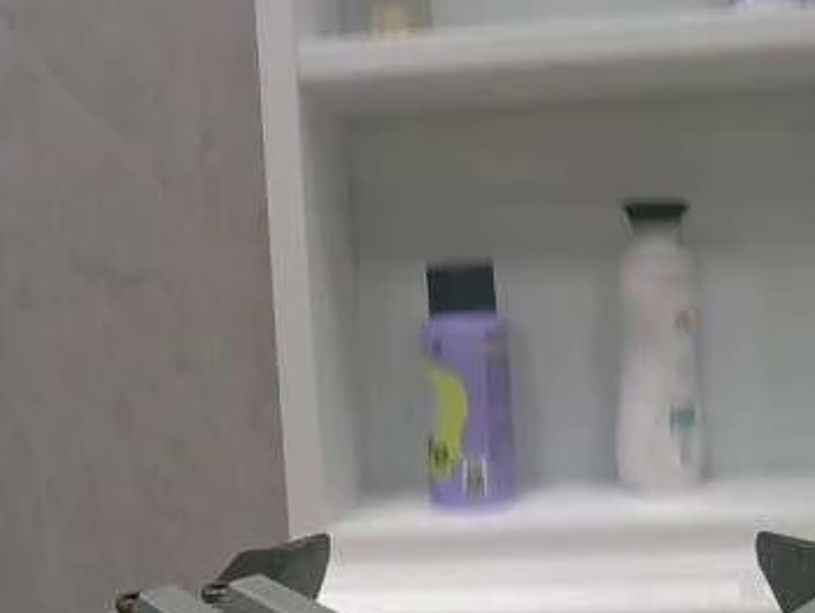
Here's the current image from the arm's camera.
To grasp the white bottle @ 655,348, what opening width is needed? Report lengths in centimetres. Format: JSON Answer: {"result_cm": 3.7}
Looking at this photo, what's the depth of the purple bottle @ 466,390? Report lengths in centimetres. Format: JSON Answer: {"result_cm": 44.1}
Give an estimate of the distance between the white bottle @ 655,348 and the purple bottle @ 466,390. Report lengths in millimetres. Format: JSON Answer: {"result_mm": 95}
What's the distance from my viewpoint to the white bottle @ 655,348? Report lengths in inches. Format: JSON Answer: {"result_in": 17.7}
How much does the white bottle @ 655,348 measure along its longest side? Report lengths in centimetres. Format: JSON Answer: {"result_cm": 14.2}
